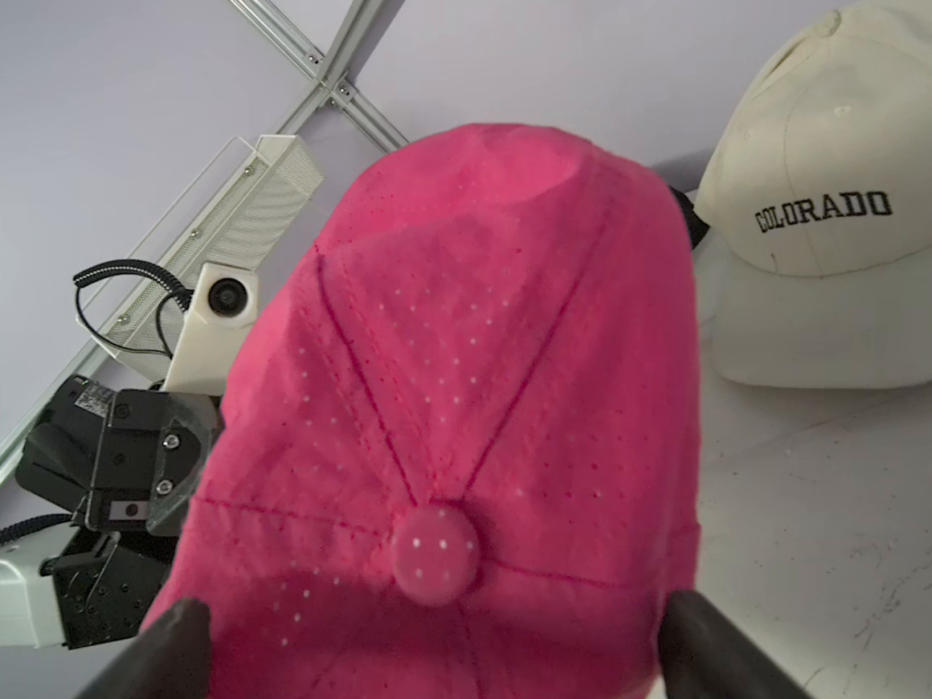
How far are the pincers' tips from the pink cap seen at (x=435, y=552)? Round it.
2 cm
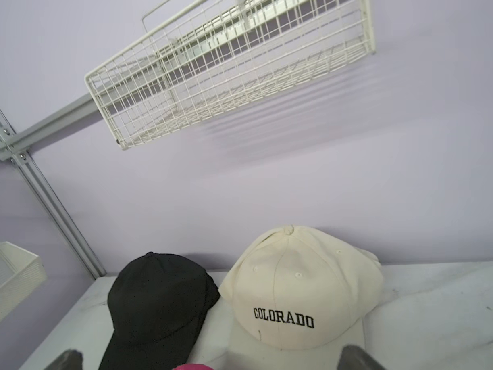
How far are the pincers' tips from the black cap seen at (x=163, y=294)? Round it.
36 cm
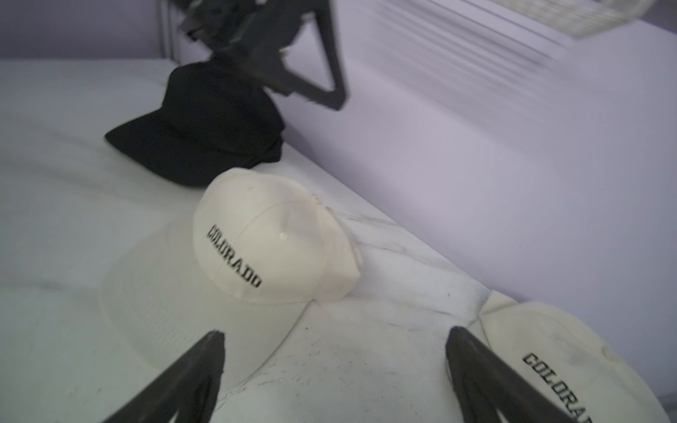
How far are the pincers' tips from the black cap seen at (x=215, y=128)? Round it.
35 cm
